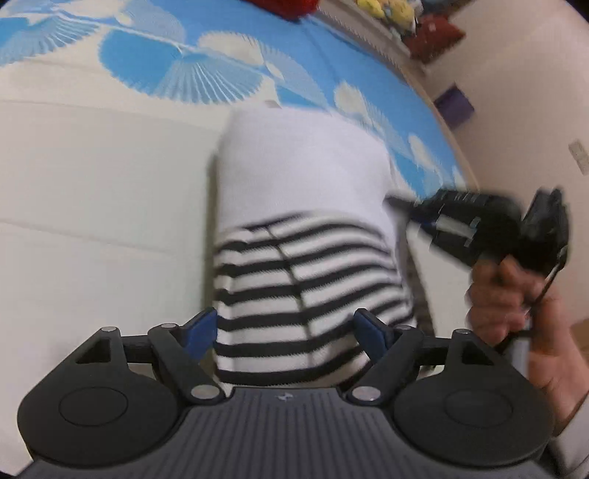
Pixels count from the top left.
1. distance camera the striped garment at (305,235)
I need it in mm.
170 mm
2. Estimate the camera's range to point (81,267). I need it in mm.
141 mm
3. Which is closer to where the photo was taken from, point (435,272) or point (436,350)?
Point (436,350)
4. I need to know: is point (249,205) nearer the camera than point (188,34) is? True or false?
True
